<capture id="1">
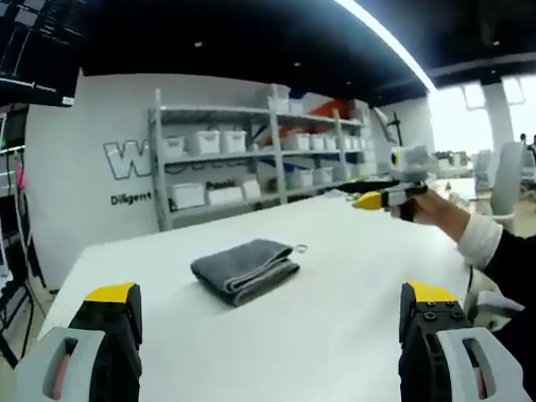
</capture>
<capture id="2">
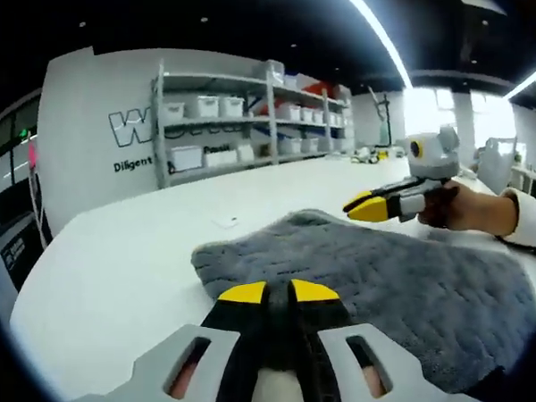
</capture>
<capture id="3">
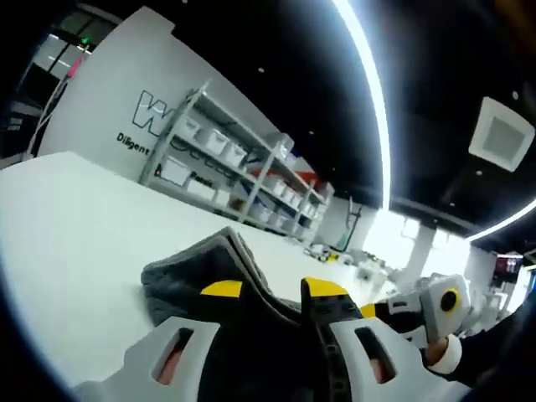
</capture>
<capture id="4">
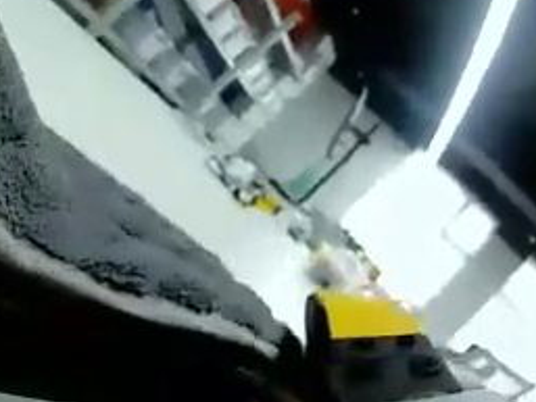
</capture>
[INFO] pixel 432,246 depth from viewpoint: 5.58 meters
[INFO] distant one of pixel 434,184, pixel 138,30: pixel 434,184
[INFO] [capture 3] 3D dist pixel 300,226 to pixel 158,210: 4.26 meters
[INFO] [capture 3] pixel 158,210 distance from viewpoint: 0.50 meters
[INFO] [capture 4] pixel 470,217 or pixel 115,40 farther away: pixel 470,217
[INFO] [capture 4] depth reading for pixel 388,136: 6.13 meters
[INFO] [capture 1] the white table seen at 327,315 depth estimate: 0.30 meters
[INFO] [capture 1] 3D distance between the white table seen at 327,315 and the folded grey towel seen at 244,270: 0.17 meters
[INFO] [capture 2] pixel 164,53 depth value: 1.76 meters
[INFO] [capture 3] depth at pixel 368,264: 1.07 meters
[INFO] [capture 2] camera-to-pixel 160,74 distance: 1.36 meters
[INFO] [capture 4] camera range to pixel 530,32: 2.73 meters
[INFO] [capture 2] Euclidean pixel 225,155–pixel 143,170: 1.10 meters
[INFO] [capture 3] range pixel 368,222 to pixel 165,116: 6.11 meters
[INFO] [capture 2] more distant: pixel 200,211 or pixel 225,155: pixel 225,155
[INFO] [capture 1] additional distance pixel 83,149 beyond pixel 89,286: 1.50 meters
